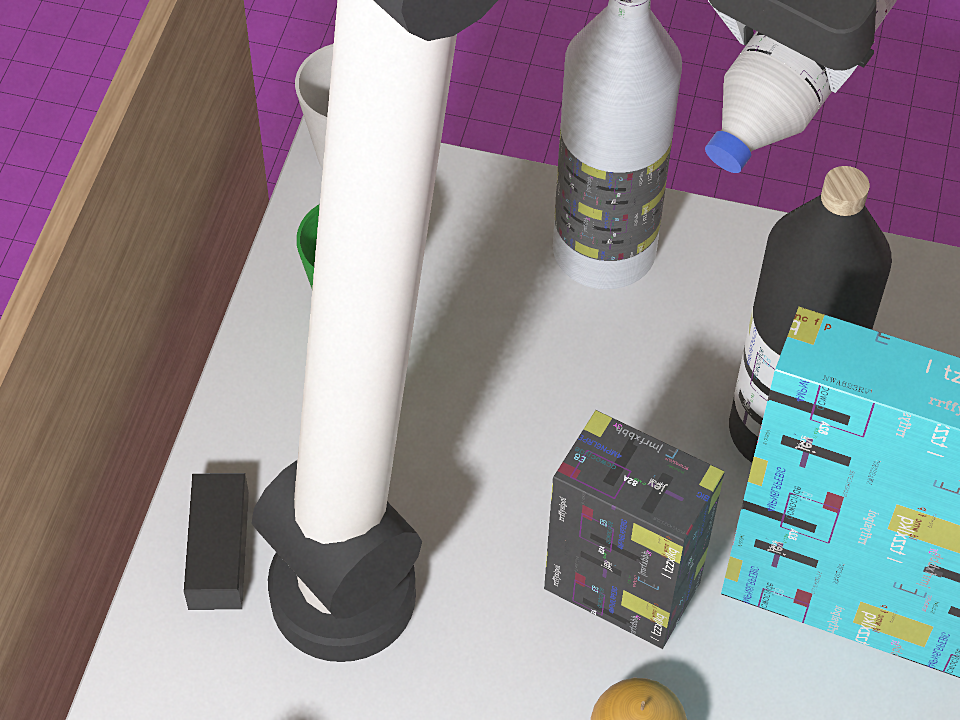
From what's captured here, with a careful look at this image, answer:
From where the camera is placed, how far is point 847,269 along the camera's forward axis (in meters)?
1.37

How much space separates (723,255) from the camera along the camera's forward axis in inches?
66.79

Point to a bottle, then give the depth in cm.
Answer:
(615,145), 152.0 cm

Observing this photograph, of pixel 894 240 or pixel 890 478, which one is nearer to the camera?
pixel 890 478

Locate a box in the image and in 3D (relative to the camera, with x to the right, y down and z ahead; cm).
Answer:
[630,527], at (10.3, 11.5, 137.8)

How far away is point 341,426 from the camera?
4.206ft

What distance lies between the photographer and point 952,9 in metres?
2.93

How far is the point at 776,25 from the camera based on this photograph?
1.34m

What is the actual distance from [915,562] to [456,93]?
1.58 metres

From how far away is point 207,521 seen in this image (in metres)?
1.51

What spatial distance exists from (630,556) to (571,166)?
331 millimetres

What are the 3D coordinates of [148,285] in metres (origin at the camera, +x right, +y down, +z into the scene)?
(-0.263, -0.059, 1.596)

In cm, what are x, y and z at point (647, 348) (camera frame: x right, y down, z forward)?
(13.7, -0.9, 164.4)

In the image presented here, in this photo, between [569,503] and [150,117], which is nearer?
[569,503]

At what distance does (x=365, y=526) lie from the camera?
1377 mm

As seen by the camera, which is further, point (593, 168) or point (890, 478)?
point (593, 168)

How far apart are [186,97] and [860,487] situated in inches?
24.48

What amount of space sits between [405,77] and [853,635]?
2.135ft

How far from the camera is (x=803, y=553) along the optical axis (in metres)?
1.43
